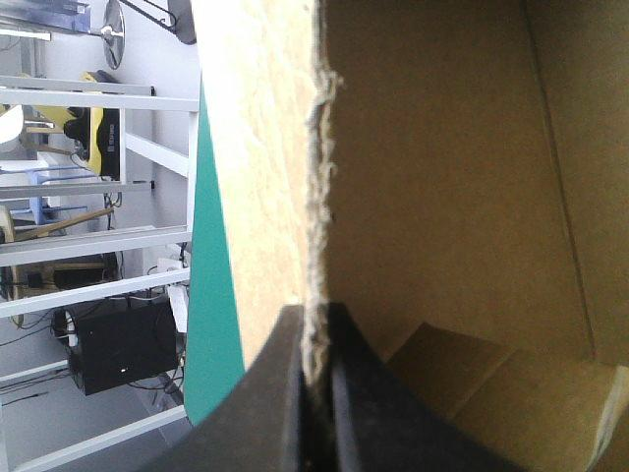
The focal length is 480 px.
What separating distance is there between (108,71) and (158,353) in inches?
81.75

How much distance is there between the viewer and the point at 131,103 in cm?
189.9

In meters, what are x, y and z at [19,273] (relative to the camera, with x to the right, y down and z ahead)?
(-1.786, 0.381, 3.009)

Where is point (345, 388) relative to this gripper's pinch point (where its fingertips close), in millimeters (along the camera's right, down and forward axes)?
(4, -3, -41)

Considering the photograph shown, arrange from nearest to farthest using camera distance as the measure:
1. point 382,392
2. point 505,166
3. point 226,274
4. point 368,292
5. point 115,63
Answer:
1. point 382,392
2. point 368,292
3. point 505,166
4. point 226,274
5. point 115,63

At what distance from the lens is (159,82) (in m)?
2.790

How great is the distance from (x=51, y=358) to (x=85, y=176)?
4.276ft

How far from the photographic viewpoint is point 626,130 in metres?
0.219

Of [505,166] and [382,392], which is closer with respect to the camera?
[382,392]

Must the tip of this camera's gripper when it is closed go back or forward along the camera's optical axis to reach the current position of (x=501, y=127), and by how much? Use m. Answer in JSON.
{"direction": "forward", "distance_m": 0.097}

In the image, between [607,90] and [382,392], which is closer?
[382,392]

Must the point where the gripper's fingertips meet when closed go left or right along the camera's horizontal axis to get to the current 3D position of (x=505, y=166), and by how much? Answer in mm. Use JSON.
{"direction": "right", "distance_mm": 83}

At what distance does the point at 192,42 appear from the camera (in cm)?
242.3

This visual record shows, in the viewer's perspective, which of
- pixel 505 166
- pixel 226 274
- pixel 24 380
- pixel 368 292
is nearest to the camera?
pixel 368 292

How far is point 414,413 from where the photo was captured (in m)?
0.071

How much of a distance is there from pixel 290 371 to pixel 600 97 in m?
0.212

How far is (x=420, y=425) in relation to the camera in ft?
0.224

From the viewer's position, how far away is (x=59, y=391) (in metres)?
2.515

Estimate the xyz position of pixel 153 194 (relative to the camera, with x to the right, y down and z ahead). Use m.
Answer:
(-0.949, -0.107, 2.949)

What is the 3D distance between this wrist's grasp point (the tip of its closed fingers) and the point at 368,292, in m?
0.046

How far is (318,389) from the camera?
0.088 metres

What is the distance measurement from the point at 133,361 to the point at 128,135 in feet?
4.490

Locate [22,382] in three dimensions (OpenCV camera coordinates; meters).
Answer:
(-1.476, 0.872, 2.512)

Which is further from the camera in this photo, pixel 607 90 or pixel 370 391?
pixel 607 90

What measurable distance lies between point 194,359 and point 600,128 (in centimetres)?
59.9

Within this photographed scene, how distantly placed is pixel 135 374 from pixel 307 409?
2432 millimetres

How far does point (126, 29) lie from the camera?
3.127m
